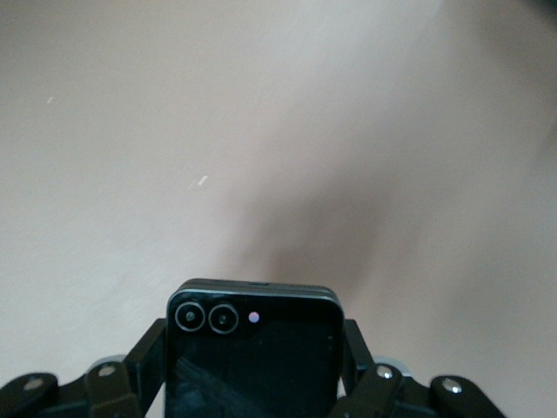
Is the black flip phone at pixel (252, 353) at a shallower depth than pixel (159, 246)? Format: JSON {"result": true}
